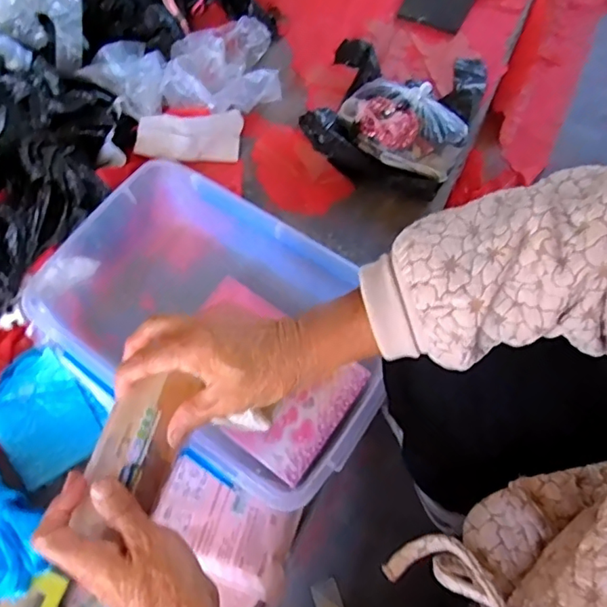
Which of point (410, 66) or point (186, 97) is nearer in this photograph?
point (186, 97)

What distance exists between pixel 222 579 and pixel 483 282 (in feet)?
1.25

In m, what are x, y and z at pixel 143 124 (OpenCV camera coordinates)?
(-0.213, -0.238, 0.687)

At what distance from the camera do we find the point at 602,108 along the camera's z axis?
964 millimetres

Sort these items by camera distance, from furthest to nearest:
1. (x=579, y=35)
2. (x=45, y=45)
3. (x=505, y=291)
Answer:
(x=579, y=35) → (x=45, y=45) → (x=505, y=291)

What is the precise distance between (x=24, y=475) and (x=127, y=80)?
52.1 centimetres

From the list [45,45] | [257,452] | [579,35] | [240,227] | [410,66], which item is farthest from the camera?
[579,35]

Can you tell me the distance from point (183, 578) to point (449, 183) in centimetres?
58.1

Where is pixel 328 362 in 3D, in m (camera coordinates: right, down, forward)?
(0.015, 0.038, 0.352)

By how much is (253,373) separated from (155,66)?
0.54 meters

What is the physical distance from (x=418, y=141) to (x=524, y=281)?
1.503 feet

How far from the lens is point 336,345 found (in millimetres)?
347

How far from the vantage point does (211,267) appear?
0.66 m

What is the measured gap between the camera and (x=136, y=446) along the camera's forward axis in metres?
0.36

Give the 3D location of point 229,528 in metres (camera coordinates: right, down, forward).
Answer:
(-0.073, 0.220, 0.533)

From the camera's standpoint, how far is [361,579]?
699mm

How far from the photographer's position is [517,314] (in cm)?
32.2

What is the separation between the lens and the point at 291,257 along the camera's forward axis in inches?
23.82

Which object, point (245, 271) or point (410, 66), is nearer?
point (245, 271)

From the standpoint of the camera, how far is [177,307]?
65.5cm

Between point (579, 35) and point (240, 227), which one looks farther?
point (579, 35)

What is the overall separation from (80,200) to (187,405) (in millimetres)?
352

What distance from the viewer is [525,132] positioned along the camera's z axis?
97.1 cm
